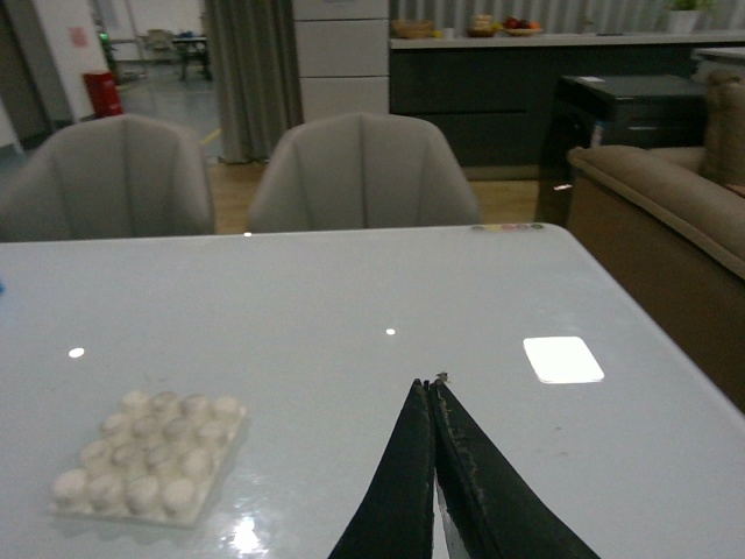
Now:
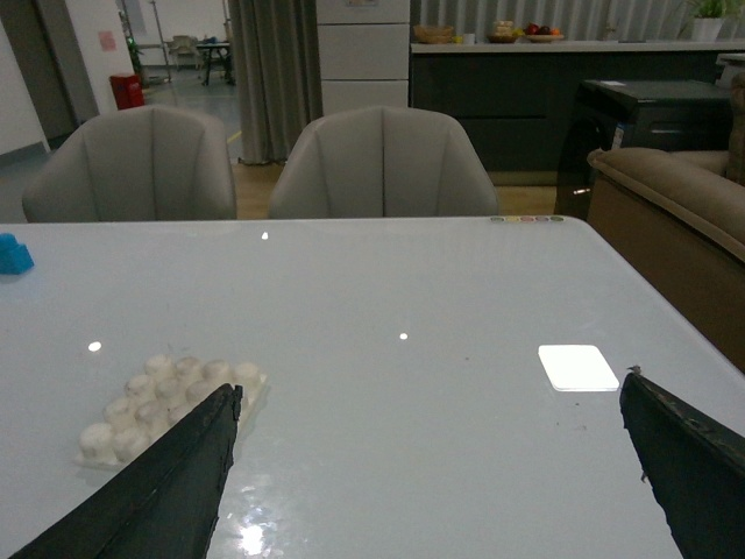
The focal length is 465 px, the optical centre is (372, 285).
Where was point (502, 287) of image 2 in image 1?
[482, 302]
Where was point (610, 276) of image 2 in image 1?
[589, 288]
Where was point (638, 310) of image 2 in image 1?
[616, 324]
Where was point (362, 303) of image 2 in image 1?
[343, 324]
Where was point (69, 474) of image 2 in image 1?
[42, 525]
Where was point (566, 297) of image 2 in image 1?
[546, 312]
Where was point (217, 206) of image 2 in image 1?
[194, 219]
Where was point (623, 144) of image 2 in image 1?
[602, 142]
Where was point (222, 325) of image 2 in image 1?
[201, 352]
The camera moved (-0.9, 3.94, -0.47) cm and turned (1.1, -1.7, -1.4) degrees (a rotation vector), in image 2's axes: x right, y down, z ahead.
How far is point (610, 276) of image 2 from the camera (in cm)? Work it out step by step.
Same point in image 1: (589, 288)
Lens distortion: small
Corrected for the turn = (589, 288) rotated by (-1.1, 1.7, 1.4) degrees = (606, 303)
Disparity in y = 303 - 276 = 27 px
Pixels from centre = 303 - 285 = 18 px
Depth = (focal length * move down - pixels from centre * move ahead) / disparity = (465 * 3.94 - 18 * (-0.47)) / 27 = (1832.1 - (-8.46)) / 27 = 1840.56 / 27 = 68.2 cm
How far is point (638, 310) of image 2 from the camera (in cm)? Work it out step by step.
Same point in image 1: (616, 324)
Lens distortion: small
Corrected for the turn = (616, 324) rotated by (-1.1, 1.7, 1.4) degrees = (633, 340)
Disparity in y = 340 - 310 = 30 px
Pixels from centre = 340 - 285 = 55 px
Depth = (focal length * move down - pixels from centre * move ahead) / disparity = (465 * 3.94 - 55 * (-0.47)) / 30 = (1832.1 - (-25.85)) / 30 = 1857.95 / 30 = 61.9 cm
